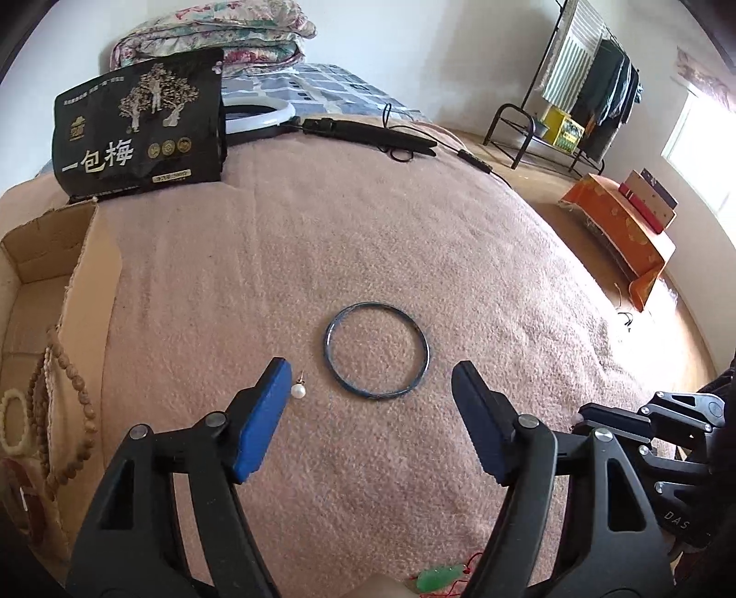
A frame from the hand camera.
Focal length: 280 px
Q1. How far back from the lens is the wooden floor seen at (543, 193)? In centimetres, please.
A1. The camera's distance to the wooden floor seen at (543, 193) comes out to 142.1 cm.

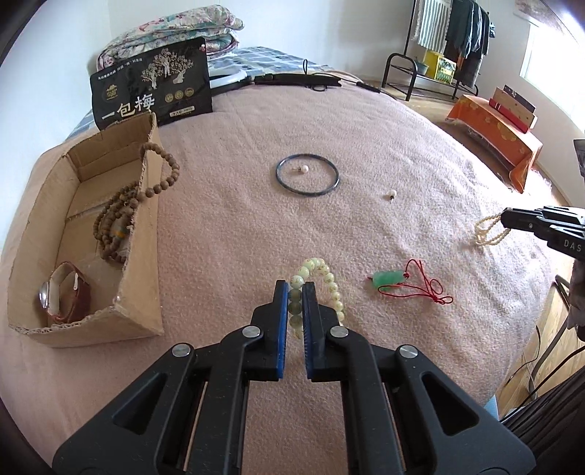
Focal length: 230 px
Q2. How far back from the lens is the black snack bag seen at (151, 82)? In centimetres, please.
A2. The camera's distance to the black snack bag seen at (151, 82) comes out to 27.8 cm.

